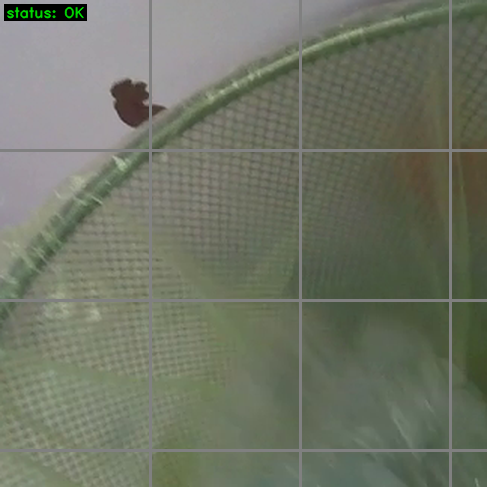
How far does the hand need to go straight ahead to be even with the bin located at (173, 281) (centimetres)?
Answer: About 10.5 centimetres along the axis.
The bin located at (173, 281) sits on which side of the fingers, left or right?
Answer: It's left for the bin located at (173, 281).
